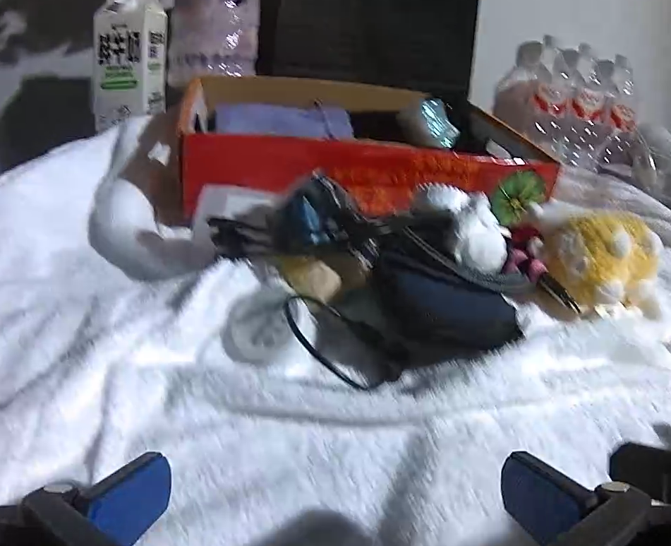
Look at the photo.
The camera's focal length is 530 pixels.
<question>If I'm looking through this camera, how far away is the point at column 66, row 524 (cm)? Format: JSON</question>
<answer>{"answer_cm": 7.4}</answer>
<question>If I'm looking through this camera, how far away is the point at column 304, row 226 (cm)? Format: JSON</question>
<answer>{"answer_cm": 27.9}</answer>
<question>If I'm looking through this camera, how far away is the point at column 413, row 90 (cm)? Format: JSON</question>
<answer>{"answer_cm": 64.8}</answer>
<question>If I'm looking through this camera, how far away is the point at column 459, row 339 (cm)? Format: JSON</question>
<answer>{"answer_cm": 24.2}</answer>
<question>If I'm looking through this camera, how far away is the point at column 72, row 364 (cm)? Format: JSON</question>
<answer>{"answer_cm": 21.3}</answer>
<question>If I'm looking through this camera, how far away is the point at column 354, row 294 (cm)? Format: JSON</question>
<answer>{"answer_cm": 27.4}</answer>
